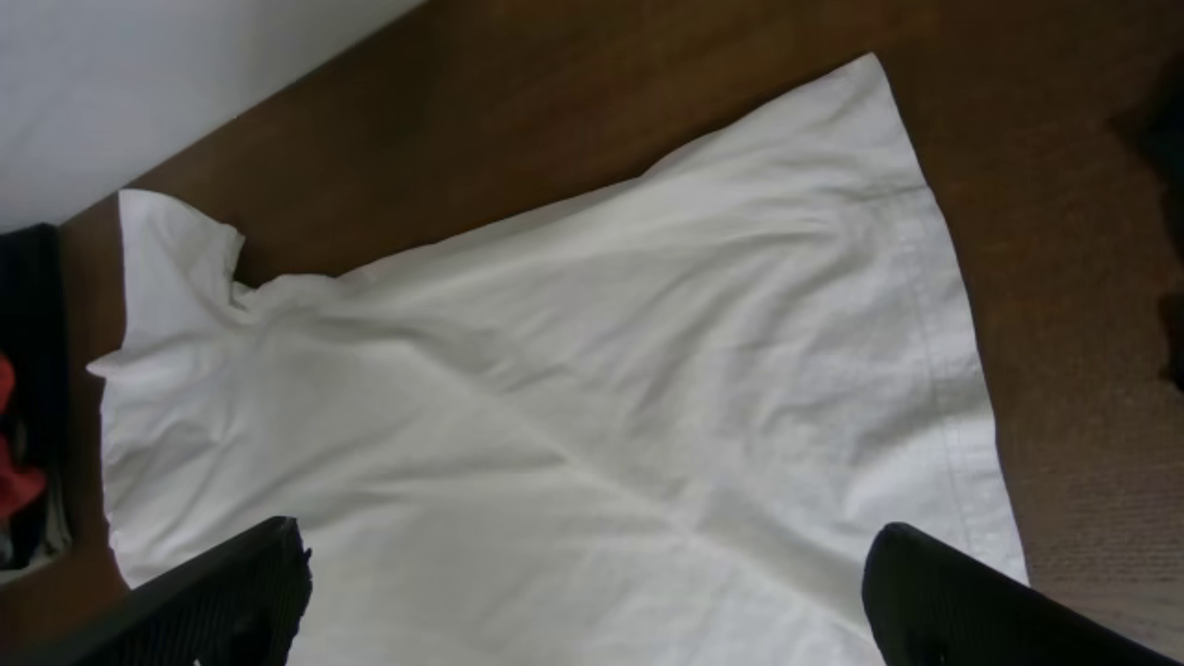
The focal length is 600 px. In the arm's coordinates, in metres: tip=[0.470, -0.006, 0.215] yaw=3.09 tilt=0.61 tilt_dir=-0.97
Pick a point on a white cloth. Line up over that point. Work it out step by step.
White cloth: pixel (594, 422)
Going straight down, the gripper lands at: (762, 419)
Error right in the image ≈ -0.090 m
Error up in the image ≈ -0.006 m
Image right, in the arm's axes = (cos(yaw), sin(yaw)) = (cos(3.09), sin(3.09)) = (-0.999, 0.052)
Image up, in the arm's axes = (-sin(yaw), cos(yaw)) = (-0.052, -0.999)
Move = error right × image right + error up × image up = -0.090 × (-0.999, 0.052) + (-0.006) × (-0.052, -0.999) = (0.090, 0.001) m
Goal = tip + move = (0.470, -0.006) + (0.090, 0.001) = (0.560, -0.005) m
Length of the move = √(0.090² + 0.001²) = 0.090 m
Lined up to begin with (within 0.02 m)? 0.090 ≥ 0.02, so no
